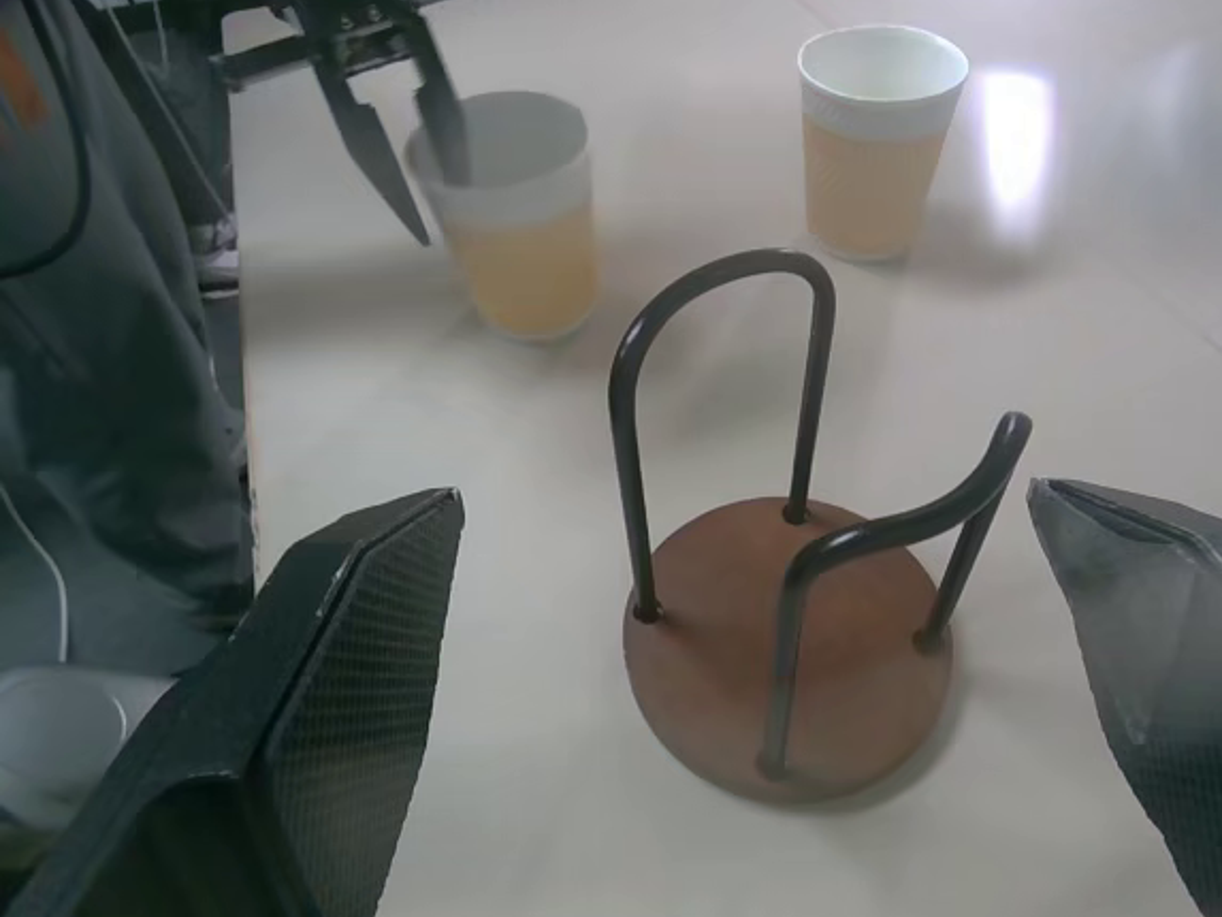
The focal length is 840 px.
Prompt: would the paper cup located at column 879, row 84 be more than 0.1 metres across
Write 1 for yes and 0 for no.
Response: 0

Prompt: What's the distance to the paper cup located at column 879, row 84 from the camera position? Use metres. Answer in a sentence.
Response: The z-distance from the camera to the paper cup located at column 879, row 84 is 0.38 metres.

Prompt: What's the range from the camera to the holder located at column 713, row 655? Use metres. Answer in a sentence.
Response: Along the camera's viewing axis, the holder located at column 713, row 655 is 0.26 metres out.

